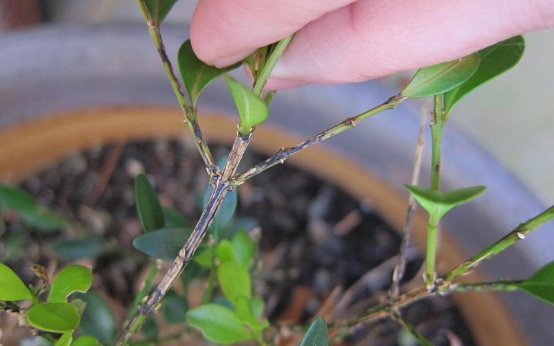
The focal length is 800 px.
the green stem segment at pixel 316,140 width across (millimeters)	2
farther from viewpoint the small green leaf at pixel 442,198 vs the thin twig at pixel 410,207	thin twig
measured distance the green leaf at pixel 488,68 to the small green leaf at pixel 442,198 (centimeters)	4.9
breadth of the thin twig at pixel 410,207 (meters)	0.002
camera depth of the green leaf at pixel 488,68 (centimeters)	19.1
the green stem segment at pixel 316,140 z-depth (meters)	0.172
